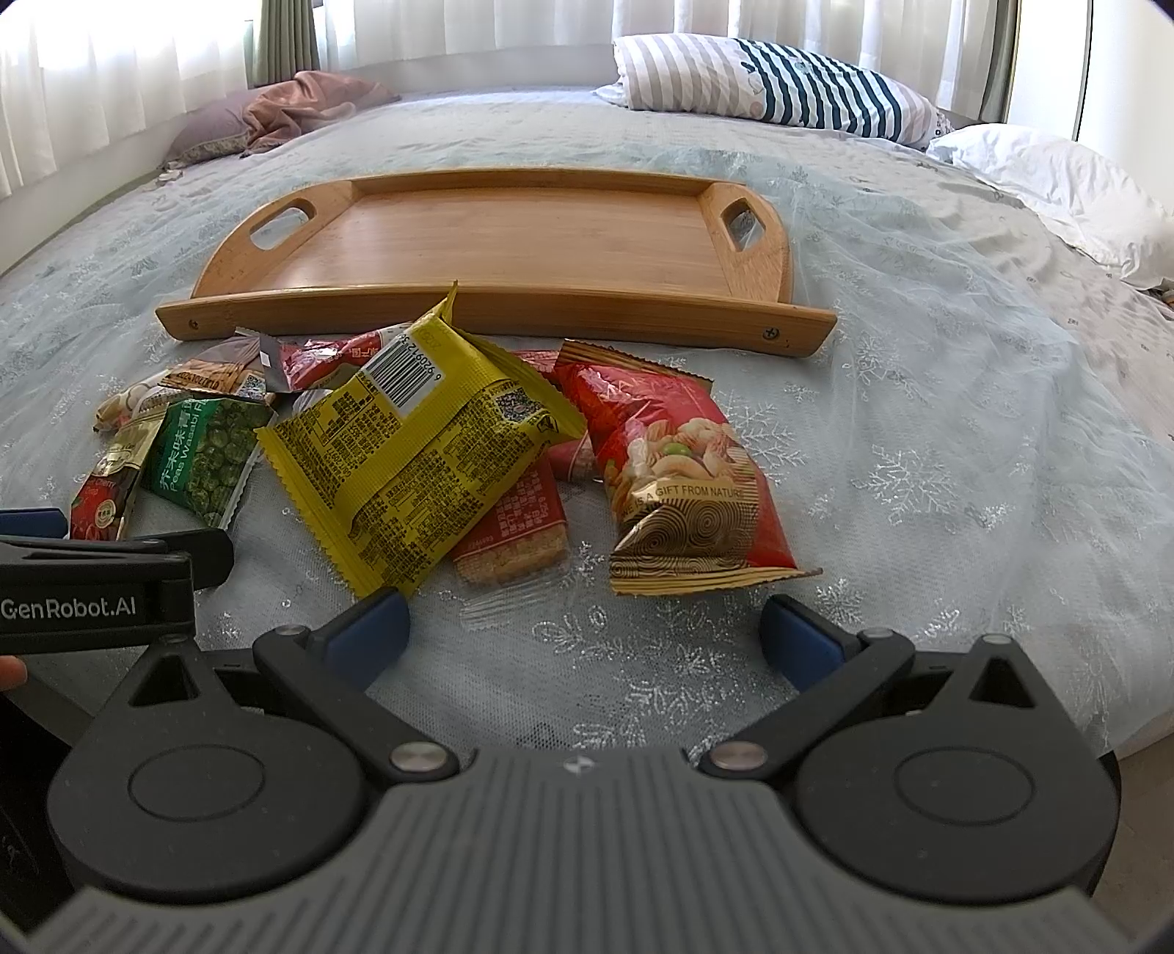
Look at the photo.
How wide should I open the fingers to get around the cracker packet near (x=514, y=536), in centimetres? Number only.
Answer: 2.4
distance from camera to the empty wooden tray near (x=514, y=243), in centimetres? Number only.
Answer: 32.4
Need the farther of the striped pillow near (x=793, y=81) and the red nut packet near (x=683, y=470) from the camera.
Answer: striped pillow
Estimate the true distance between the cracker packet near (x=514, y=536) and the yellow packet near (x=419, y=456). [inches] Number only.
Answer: 1.4
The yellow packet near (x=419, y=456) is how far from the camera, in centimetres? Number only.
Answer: 15.4
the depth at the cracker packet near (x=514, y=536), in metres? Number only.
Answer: 0.155
